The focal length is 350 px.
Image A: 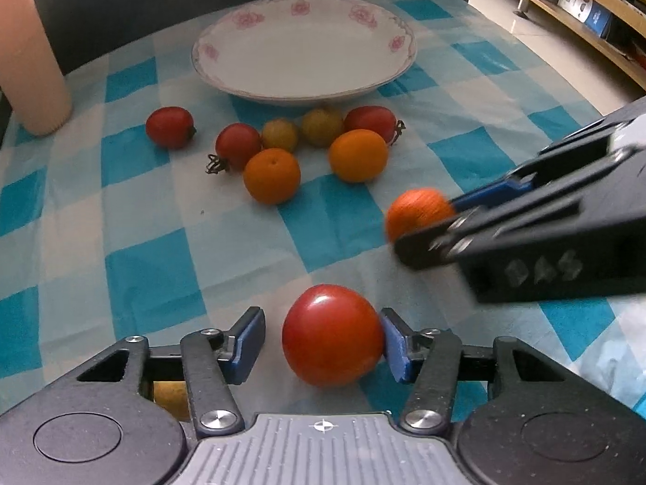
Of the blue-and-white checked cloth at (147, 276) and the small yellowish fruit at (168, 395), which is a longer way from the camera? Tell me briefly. I think the blue-and-white checked cloth.
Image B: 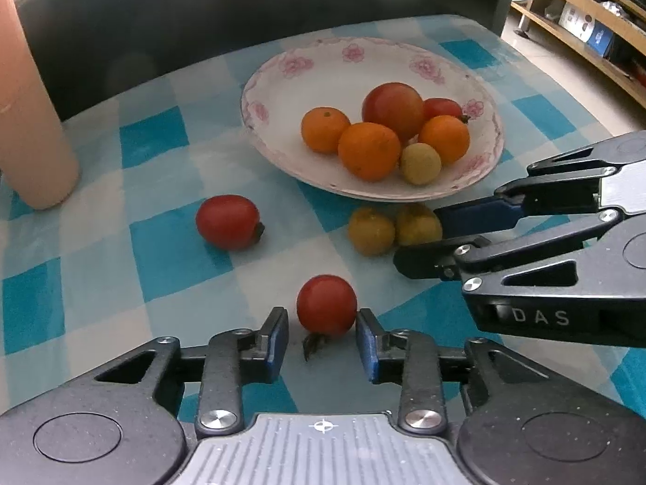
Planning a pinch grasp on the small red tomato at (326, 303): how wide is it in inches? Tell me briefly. I'd estimate 1.0 inches.
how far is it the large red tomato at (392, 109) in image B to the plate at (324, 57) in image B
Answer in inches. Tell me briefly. Close to 4.2 inches.
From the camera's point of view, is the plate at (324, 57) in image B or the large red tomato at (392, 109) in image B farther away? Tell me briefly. The plate is more distant.
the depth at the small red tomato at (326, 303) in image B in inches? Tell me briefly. About 5.7 inches from the camera.
